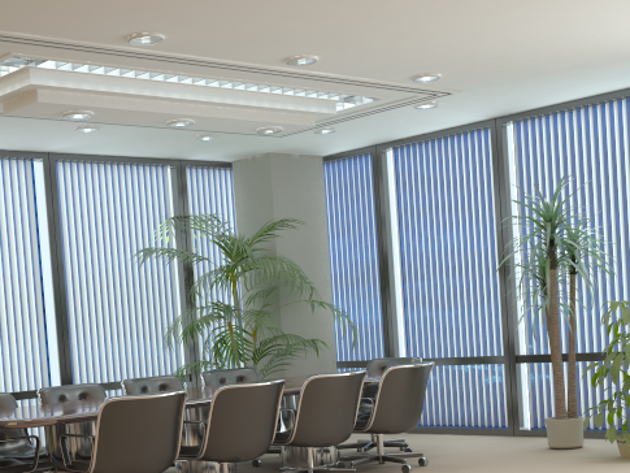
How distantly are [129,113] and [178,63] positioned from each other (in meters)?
0.85

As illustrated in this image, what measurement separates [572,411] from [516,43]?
3360 millimetres

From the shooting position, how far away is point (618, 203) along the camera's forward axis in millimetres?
10503

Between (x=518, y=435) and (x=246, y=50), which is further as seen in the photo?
(x=518, y=435)

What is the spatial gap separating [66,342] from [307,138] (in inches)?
122

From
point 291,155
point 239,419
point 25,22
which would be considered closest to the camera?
point 25,22

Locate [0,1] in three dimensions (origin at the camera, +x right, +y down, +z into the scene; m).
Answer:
(-1.67, -1.23, 6.19)

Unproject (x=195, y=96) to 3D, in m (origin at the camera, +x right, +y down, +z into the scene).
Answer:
(-0.90, -1.03, 8.70)

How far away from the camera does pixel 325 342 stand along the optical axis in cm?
1254

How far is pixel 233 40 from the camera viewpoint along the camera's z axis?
7460mm

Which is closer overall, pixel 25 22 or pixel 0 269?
pixel 25 22

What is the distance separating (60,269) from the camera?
11005 millimetres

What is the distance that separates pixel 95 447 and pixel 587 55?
4.62 m

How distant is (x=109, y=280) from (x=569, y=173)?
4.55 m

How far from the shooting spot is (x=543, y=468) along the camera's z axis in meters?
8.69

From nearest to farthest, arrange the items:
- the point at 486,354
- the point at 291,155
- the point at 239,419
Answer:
1. the point at 239,419
2. the point at 486,354
3. the point at 291,155

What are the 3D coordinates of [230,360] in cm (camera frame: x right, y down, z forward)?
(-88, 129, 1184)

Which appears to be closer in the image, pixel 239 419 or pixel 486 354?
pixel 239 419

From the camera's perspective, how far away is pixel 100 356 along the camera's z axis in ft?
37.1

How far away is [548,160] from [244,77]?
145 inches

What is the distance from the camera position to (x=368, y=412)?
32.3 ft

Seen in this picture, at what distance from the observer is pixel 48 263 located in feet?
36.0

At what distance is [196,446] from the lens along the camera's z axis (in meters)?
7.86
